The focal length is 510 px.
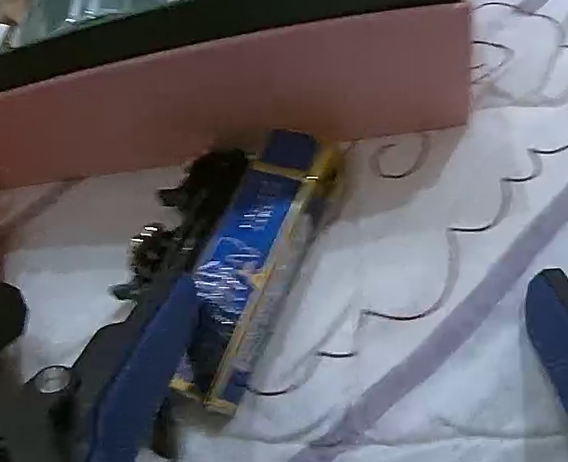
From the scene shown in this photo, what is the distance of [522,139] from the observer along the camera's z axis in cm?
13.5

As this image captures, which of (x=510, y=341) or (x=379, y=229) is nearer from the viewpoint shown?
(x=510, y=341)

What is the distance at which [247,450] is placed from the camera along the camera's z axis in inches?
4.69

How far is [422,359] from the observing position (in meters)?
0.12

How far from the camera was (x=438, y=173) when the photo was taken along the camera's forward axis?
0.14 meters

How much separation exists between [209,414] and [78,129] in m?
0.09

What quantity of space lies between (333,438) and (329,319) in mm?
31

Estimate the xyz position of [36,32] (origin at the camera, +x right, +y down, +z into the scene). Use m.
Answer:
(-0.082, -0.059, 0.143)

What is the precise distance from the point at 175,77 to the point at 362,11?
5.3 cm

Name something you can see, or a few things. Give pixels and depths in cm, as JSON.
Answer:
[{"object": "black beaded clip", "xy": [194, 205], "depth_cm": 14.6}]

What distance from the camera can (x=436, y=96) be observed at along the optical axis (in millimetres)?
134

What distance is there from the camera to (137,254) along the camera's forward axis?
0.14m

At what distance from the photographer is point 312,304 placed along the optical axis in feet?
0.43

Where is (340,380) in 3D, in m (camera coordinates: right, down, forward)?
(0.013, 0.037, 0.121)

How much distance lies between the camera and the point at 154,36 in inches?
4.70

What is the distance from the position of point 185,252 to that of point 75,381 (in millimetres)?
63
